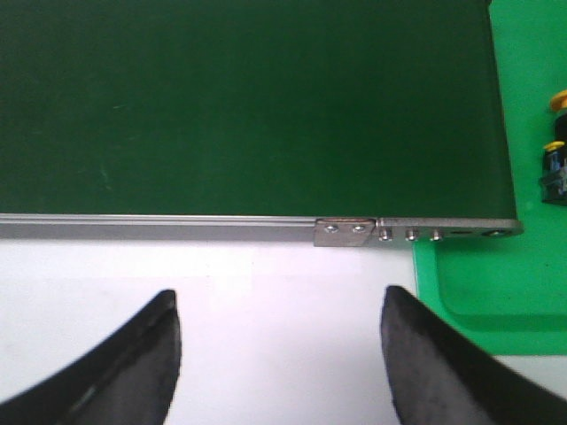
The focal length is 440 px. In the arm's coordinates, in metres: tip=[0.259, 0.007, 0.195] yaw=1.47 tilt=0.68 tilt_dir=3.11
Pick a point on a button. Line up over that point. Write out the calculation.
Button: pixel (555, 171)
Where the gripper would land: (308, 337)
Offset right in the picture ≈ 0.171 m
Offset up in the picture ≈ 0.103 m
Picture right, in the arm's axes = (cos(yaw), sin(yaw)) = (cos(1.47), sin(1.47)) = (0.101, 0.995)
Picture up, in the arm's axes = (-sin(yaw), cos(yaw)) = (-0.995, 0.101)
Move = offset right * picture right + offset up * picture up = 0.171 * (0.101, 0.995) + 0.103 * (-0.995, 0.101) = (-0.085, 0.181) m
Target = tip + move = (0.259, 0.007) + (-0.085, 0.181) = (0.174, 0.188) m
Distance to move = sqrt((-0.085)^2 + 0.181^2) = 0.200 m
Lined up already (within 0.02 m)? 0.200 >= 0.02, so no
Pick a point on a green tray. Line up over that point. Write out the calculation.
Green tray: pixel (461, 283)
Where the gripper would land: (308, 337)
Offset right in the picture ≈ 0.105 m
Offset up in the picture ≈ 0.033 m
Picture right, in the arm's axes = (cos(yaw), sin(yaw)) = (cos(1.47), sin(1.47)) = (0.101, 0.995)
Picture up, in the arm's axes = (-sin(yaw), cos(yaw)) = (-0.995, 0.101)
Move = offset right * picture right + offset up * picture up = 0.105 * (0.101, 0.995) + 0.033 * (-0.995, 0.101) = (-0.022, 0.108) m
Target = tip + move = (0.259, 0.007) + (-0.022, 0.108) = (0.237, 0.115) m
Distance to move = sqrt((-0.022)^2 + 0.108^2) = 0.110 m
Lined up already (within 0.02 m)? 0.110 >= 0.02, so no
